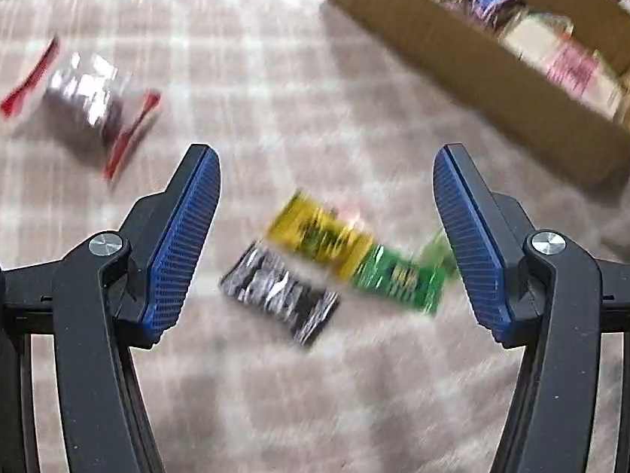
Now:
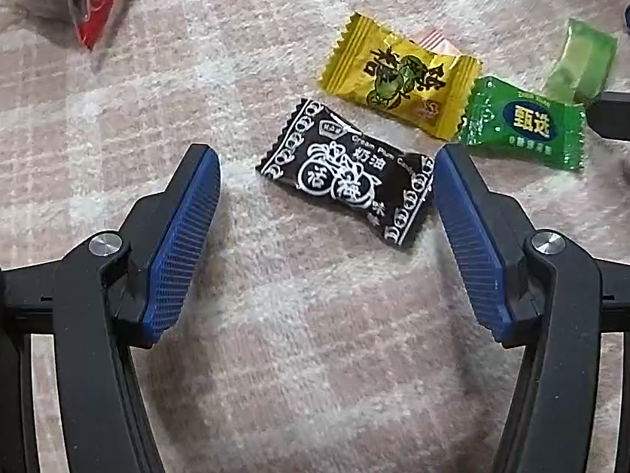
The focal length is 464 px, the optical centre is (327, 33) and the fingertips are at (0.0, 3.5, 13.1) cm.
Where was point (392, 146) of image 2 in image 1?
[308, 282]
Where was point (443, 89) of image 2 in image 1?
[346, 251]
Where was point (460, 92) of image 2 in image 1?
[358, 254]
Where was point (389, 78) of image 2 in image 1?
[313, 236]
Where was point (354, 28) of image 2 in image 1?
[296, 198]
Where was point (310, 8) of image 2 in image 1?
[267, 175]
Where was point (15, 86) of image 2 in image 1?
[47, 188]
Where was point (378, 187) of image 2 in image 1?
[295, 306]
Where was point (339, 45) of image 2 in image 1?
[283, 208]
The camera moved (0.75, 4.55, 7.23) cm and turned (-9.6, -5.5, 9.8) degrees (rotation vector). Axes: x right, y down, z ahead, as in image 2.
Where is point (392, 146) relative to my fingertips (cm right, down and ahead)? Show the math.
Match in image 1: (308, 282)
Lens distortion: too large to triangulate
Depth by eye: about 13.9 cm
Right of the camera = (x - centre x) * depth / focal length = (392 - 327) * 13.9 / 464 = 1.9 cm
Down from the camera = (y - centre y) * depth / focal length = (146 - 33) * 13.9 / 464 = 3.4 cm
Offset = (right, down, depth) - fingertips = (1.9, 3.4, 13.9) - (0.0, 3.5, 13.1) = (1.9, -0.1, 0.8) cm
Between the fingers? maybe
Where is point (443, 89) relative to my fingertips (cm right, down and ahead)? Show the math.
Match in image 1: (346, 251)
Lens distortion: too large to triangulate
Depth by eye: about 13.9 cm
Right of the camera = (x - centre x) * depth / focal length = (443 - 327) * 13.9 / 464 = 3.5 cm
Down from the camera = (y - centre y) * depth / focal length = (89 - 33) * 13.9 / 464 = 1.7 cm
Offset = (right, down, depth) - fingertips = (3.5, 1.7, 13.9) - (0.0, 3.5, 13.1) = (3.5, -1.8, 0.8) cm
Between the fingers? maybe
